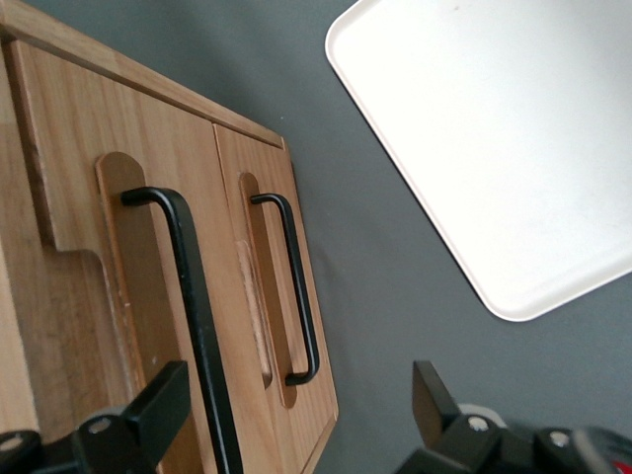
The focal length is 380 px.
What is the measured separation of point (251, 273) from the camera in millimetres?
310

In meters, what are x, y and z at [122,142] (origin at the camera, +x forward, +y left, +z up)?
(0.194, 0.101, 0.049)

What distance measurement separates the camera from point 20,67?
0.483 ft

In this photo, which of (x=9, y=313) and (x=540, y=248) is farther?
(x=540, y=248)

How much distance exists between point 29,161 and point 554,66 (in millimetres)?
432

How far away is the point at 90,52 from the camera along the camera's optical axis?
7.17 inches

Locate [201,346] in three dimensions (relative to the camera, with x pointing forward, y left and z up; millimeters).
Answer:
(185, 58, -53)

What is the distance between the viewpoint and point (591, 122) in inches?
14.38

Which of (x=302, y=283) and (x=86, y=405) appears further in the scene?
(x=302, y=283)

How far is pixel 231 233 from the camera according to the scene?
0.29 meters

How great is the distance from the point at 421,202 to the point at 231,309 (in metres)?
0.24

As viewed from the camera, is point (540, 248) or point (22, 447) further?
point (540, 248)

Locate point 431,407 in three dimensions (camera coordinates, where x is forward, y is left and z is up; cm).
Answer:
(11.1, -3.3, -5.0)

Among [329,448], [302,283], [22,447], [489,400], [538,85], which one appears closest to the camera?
[22,447]

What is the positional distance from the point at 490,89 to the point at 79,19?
54.1cm

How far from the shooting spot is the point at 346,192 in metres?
0.44

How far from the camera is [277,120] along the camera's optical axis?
0.46 metres

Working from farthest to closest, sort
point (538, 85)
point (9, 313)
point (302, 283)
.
point (538, 85) → point (302, 283) → point (9, 313)

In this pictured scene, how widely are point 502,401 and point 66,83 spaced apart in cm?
46.4

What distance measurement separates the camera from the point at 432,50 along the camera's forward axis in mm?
400

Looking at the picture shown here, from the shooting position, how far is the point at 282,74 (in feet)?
1.47

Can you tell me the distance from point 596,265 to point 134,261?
411 mm

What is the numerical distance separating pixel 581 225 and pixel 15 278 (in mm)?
440
